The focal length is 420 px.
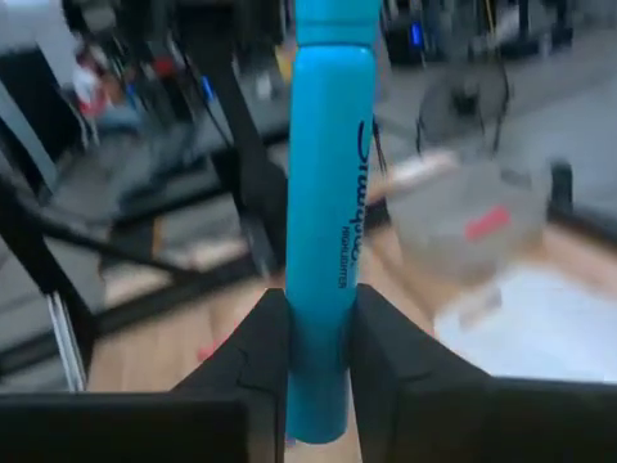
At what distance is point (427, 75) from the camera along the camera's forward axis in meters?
4.711

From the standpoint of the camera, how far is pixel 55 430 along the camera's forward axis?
3.3cm

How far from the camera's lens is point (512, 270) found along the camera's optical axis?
0.571m

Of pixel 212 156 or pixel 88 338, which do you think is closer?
pixel 88 338

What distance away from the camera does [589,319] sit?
383mm

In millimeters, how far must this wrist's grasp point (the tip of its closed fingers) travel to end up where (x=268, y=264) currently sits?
584

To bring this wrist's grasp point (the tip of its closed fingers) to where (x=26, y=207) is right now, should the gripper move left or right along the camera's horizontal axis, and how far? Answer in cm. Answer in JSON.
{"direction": "left", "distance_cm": 40.0}

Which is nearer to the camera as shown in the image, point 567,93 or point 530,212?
point 530,212

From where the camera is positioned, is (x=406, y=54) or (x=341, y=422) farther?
(x=406, y=54)

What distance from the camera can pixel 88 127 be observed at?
493.4 cm

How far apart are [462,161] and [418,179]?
0.097 metres

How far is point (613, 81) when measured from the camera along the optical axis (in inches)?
126.80

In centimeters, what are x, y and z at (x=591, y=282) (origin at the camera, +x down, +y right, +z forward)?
(6.1, 33.6, 52.4)

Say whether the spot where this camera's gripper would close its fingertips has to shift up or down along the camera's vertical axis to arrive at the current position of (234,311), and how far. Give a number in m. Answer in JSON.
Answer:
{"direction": "down", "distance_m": 0.107}

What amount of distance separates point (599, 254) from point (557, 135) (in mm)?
2593

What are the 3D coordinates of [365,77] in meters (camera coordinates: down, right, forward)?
(-0.031, 0.011, 0.085)

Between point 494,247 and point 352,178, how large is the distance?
525 millimetres

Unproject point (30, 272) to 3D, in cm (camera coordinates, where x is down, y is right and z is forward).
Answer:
(6.0, -41.1, 57.7)

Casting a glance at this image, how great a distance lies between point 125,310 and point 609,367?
2.171ft

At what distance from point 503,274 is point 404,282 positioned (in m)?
0.126

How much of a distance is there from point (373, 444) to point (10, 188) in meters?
0.638

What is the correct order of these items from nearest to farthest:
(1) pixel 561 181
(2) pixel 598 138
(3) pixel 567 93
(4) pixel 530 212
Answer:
(4) pixel 530 212
(1) pixel 561 181
(2) pixel 598 138
(3) pixel 567 93

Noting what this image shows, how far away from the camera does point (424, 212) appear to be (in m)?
0.663

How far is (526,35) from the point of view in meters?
4.192

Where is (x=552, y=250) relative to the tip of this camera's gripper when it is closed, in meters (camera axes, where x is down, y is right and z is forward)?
(0.006, 0.325, 0.478)

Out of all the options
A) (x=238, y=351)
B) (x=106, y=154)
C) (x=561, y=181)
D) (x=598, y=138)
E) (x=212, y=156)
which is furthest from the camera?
(x=106, y=154)

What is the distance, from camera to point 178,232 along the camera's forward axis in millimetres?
1019
